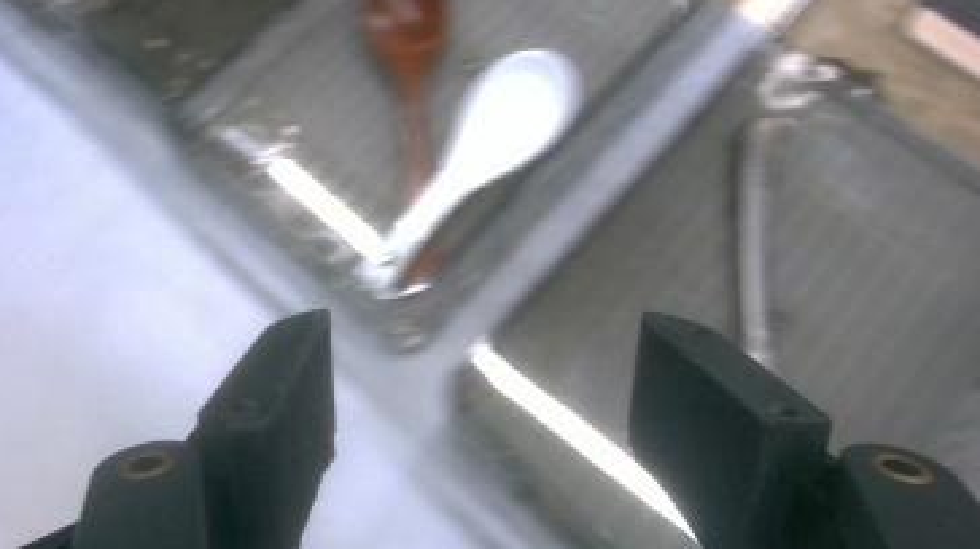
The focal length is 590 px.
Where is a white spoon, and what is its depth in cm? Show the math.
Pixel: (523, 95)
Edge pixels: (364, 283), (562, 56)
Apparent size = sqrt((562 - 364)^2 + (283 - 56)^2) = 301 px
Real size: about 13.0 cm
Depth = focal length * real size / apparent size = 590 * 13.0 / 301 = 25.5 cm
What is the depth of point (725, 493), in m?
0.07
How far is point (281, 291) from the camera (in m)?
0.25
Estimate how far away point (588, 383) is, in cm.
23.7
